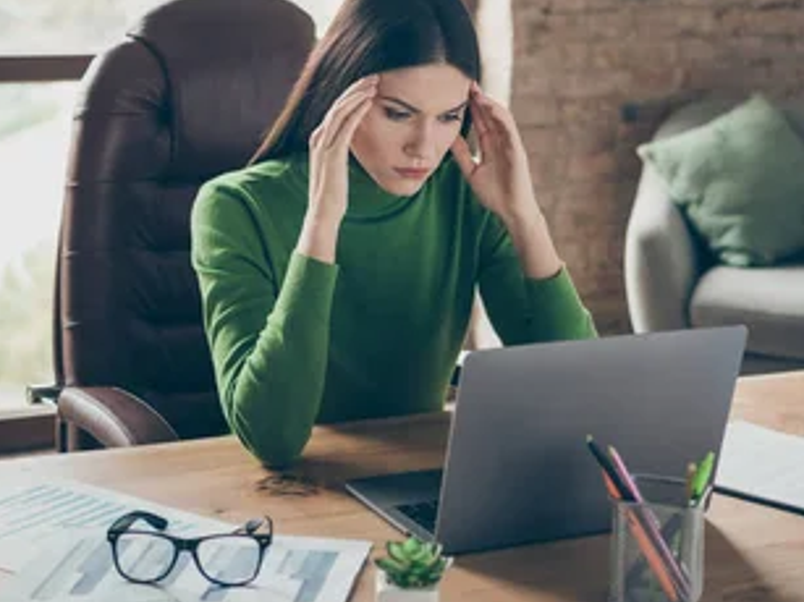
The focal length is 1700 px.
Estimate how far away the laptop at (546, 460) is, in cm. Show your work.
Edge pixels: (345, 485), (725, 432)
Actual span: about 35.0 cm
Span in the image = sqrt((725 - 345)^2 + (485 - 432)^2) = 384 px
Depth = focal length * actual span / span in the image = 1700 * 35.0 / 384 = 154.9 cm
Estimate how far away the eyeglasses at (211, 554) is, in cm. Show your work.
Edge pixels: (106, 538), (270, 547)
Actual span: about 14.5 cm
Span in the image = sqrt((270 - 106)^2 + (547 - 538)^2) = 164 px
Depth = focal length * actual span / span in the image = 1700 * 14.5 / 164 = 150.3 cm
